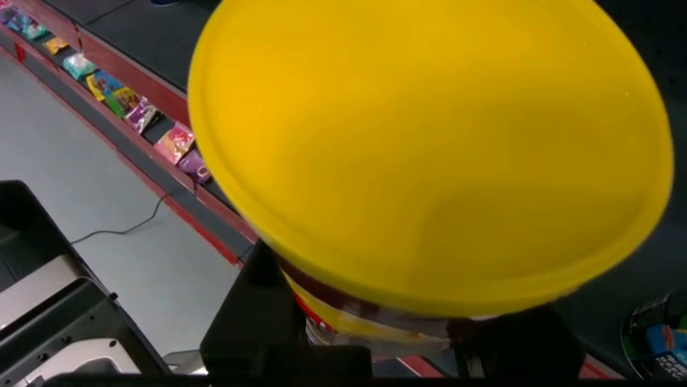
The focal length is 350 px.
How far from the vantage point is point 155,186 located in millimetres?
1404

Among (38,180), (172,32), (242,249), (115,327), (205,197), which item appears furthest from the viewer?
(38,180)

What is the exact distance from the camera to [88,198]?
4.797ft

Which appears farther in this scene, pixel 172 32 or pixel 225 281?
pixel 225 281

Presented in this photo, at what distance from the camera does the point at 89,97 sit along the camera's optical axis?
109.6 cm

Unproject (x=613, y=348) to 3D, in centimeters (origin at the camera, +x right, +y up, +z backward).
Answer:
(17.3, -9.8, -22.5)

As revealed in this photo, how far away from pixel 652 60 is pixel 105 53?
26.63 inches

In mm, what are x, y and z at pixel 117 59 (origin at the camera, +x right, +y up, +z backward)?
(-318, 192, -503)

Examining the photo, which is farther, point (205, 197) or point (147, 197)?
point (147, 197)

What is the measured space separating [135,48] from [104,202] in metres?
1.194

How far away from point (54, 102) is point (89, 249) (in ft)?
2.678

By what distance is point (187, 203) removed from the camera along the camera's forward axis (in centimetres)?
132.2

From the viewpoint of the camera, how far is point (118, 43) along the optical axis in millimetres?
512

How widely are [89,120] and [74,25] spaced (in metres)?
1.262

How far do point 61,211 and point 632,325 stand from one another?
1788mm

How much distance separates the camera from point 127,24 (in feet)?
1.786

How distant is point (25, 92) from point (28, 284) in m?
1.809

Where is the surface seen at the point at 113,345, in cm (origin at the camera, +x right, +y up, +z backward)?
(-25.3, -16.7, -39.3)

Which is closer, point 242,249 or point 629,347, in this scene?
point 629,347

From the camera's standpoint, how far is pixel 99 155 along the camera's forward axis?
155.3cm

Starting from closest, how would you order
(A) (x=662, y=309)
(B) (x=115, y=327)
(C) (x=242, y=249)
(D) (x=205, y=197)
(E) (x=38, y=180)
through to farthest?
1. (A) (x=662, y=309)
2. (B) (x=115, y=327)
3. (D) (x=205, y=197)
4. (C) (x=242, y=249)
5. (E) (x=38, y=180)

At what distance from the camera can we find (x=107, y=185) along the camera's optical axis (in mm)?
1486

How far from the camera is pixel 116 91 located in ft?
3.471
